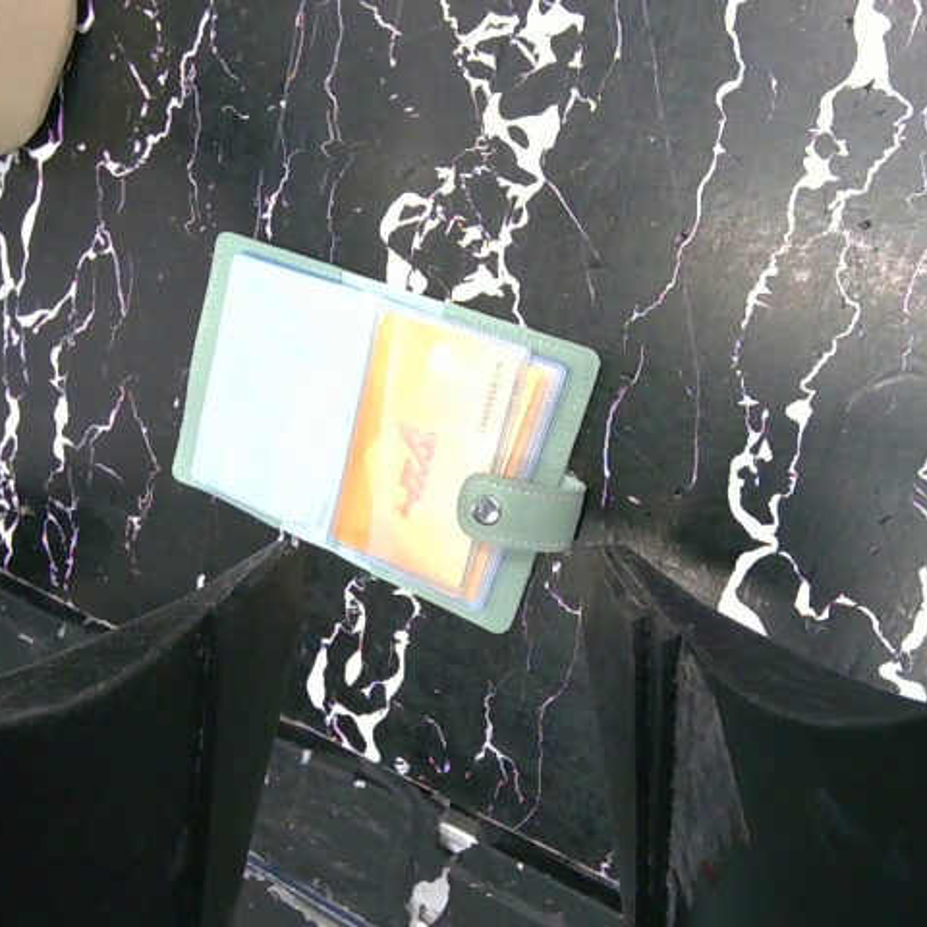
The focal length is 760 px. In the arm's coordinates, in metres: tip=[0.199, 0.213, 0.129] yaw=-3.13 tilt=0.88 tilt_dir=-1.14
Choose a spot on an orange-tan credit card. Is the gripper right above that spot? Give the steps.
Orange-tan credit card: at (439, 381)
Spot straight below the gripper: (599, 491)
Gap right in the picture ~ -0.054 m
Gap up in the picture ~ 0.037 m
Picture right, in the arm's axes = (cos(yaw), sin(yaw)) = (cos(-3.13), sin(-3.13)) = (-1.000, -0.012)
Picture up, in the arm's axes = (-sin(yaw), cos(yaw)) = (0.012, -1.000)
Move = gap right * picture right + gap up * picture up = -0.054 * (-1.000, -0.012) + 0.037 * (0.012, -1.000) = (0.054, -0.036) m
New position = tip + move = (0.199, 0.213) + (0.054, -0.036) = (0.253, 0.177) m
Length of the move = sqrt(0.054**2 + (-0.036)**2) = 0.065 m
Lined up (within 0.02 m)? 0.065 >= 0.02, so no
